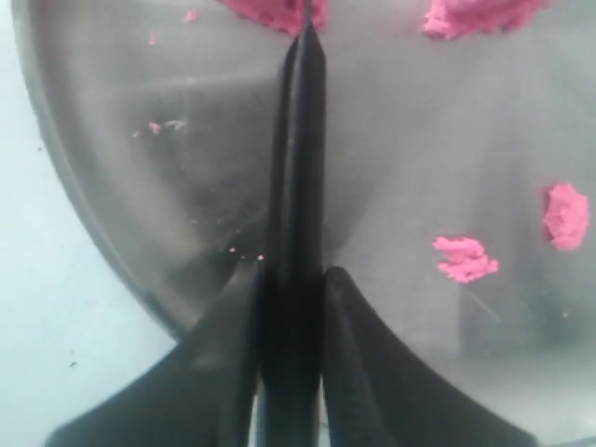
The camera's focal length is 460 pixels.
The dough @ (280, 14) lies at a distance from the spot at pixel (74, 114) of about 5.7cm.
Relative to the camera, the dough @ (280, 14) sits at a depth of 11.7cm.
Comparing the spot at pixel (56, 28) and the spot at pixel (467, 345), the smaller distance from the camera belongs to the spot at pixel (56, 28).
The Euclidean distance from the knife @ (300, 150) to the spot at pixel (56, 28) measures 6.4cm.
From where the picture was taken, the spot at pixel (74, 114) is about 11.4cm away.
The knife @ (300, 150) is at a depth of 11.3cm.
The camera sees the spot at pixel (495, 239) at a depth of 13.2cm.
